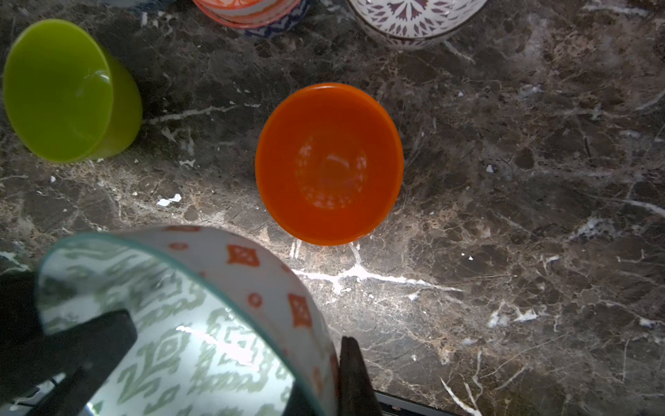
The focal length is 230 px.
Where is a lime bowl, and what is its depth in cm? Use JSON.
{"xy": [69, 90], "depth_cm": 24.0}
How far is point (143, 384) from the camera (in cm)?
10.6
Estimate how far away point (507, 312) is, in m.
0.223
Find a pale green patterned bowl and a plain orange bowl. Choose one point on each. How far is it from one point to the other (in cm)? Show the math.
Pale green patterned bowl: at (180, 323), depth: about 11.4 cm
Plain orange bowl: at (329, 164), depth: about 21.3 cm
Offset across the image: about 11.7 cm
Depth offset = 21.3 - 11.4 = 9.9 cm
Straight-line distance = sqrt(offset across the image^2 + depth offset^2) = sqrt(11.7^2 + 9.9^2) = 15.3 cm
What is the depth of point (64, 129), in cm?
24.0
